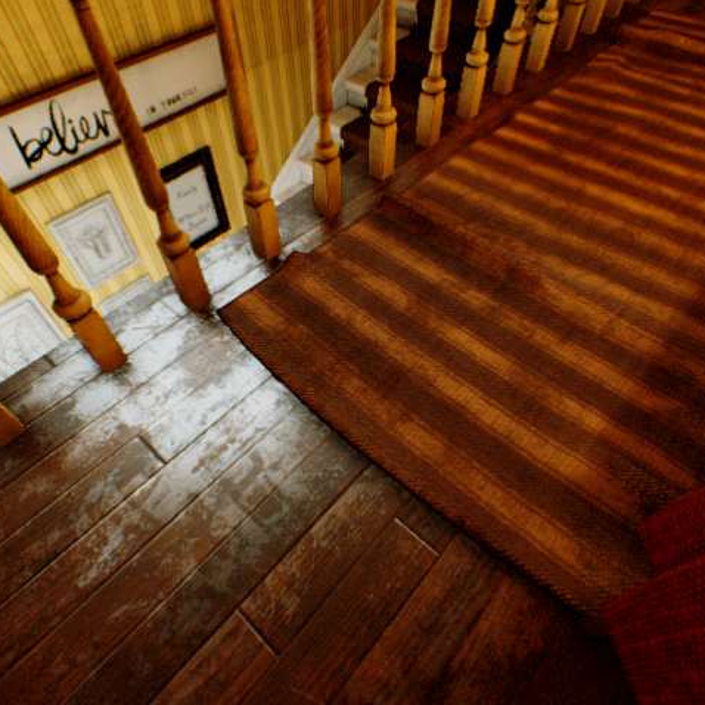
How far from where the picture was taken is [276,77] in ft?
12.1

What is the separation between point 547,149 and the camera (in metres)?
2.16

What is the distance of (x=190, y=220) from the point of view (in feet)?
12.3

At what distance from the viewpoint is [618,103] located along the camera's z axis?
2385 millimetres

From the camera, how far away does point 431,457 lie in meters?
1.26

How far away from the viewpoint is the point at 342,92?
14.1 feet

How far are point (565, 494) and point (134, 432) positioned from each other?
1167 millimetres

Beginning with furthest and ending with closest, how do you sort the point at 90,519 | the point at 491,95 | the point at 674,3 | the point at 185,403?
1. the point at 674,3
2. the point at 491,95
3. the point at 185,403
4. the point at 90,519

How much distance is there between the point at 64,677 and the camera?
98 centimetres

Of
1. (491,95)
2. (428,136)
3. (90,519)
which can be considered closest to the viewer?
(90,519)

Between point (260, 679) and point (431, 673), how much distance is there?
0.36 meters

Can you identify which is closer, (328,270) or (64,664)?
(64,664)

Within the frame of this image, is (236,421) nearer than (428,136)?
Yes

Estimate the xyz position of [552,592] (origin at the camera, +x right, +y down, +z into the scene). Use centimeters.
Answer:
(44, 53, 106)

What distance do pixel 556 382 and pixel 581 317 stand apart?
0.28 m

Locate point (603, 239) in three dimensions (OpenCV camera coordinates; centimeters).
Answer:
(93, -42, 178)

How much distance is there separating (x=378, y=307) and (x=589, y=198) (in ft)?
3.46

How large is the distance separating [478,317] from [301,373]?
60 cm

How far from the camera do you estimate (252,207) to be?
5.23ft

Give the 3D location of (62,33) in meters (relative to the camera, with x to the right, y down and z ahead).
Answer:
(-1.56, -1.72, 2.48)

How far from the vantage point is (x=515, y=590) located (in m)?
1.09

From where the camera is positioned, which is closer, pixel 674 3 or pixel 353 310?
pixel 353 310

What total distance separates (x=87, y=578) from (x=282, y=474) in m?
0.51
